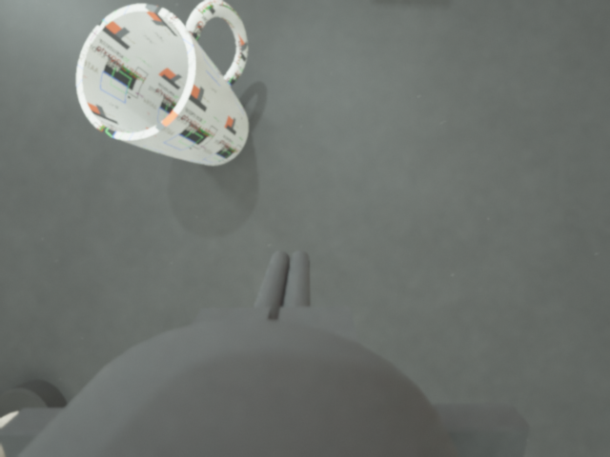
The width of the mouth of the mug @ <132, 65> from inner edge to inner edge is 8 centimeters.
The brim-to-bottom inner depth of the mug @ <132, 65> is 10 centimeters.
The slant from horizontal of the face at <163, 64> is 86 deg.
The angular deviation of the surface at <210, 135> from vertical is 4 deg.
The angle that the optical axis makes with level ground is 79 deg.
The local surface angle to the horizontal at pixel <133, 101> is 86 deg.
